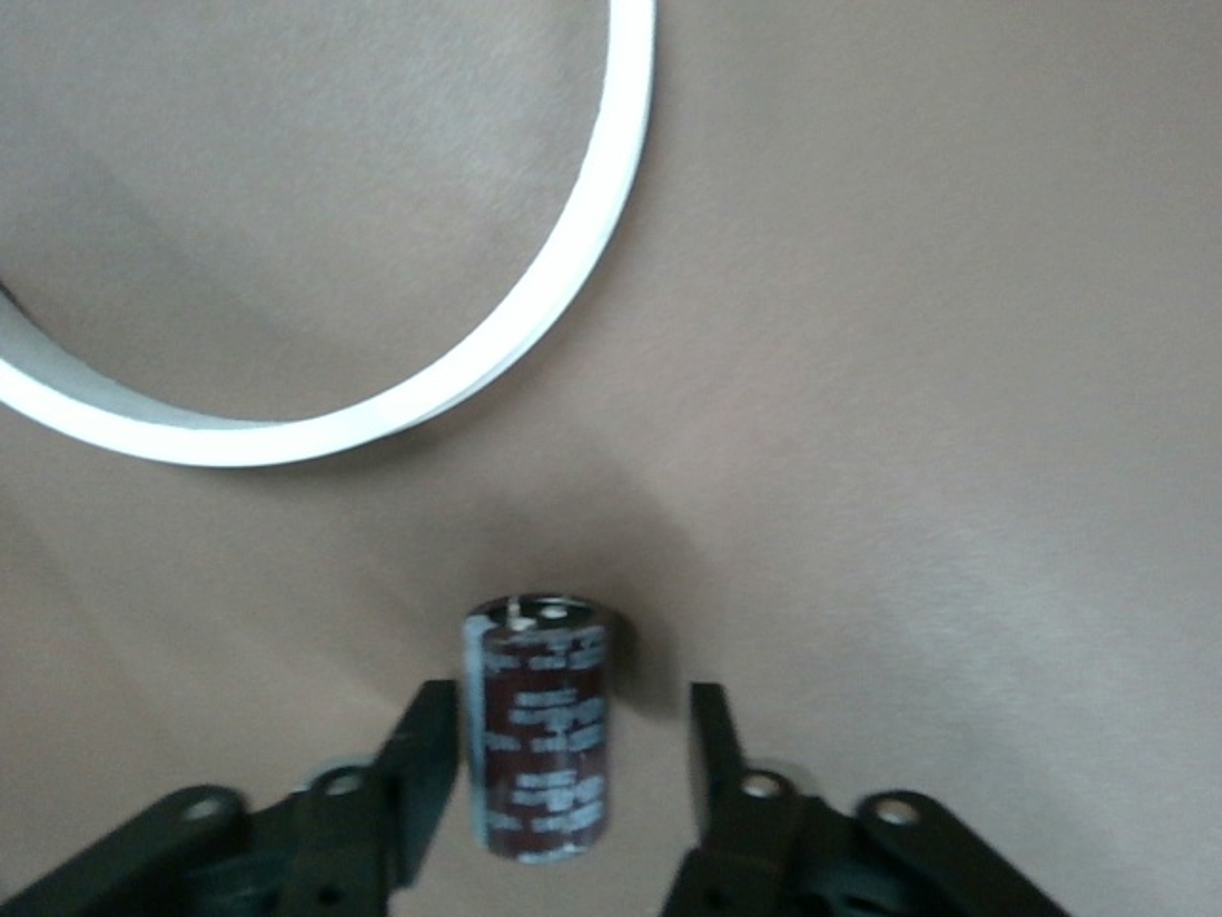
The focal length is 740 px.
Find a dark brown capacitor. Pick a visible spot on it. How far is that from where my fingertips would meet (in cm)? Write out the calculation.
Where the fingertips would meet: at (570, 746), depth ≈ 16.4 cm
Dark brown capacitor: at (541, 736), depth ≈ 14.1 cm
Forward = object depth - fingertip depth = 14.1 - 16.4 = -2.3 cm
Right of the fingertips ≈ -0.4 cm
Down from the fingertips ≈ -1.1 cm
Total distance = sqrt(forward^2 + right^2 + down^2) = sqrt((-2.3)^2 + (-0.4)^2 + (-1.1)^2) = 2.6 cm
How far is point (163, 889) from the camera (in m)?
0.094
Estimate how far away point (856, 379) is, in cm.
15.8
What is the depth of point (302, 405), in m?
0.162
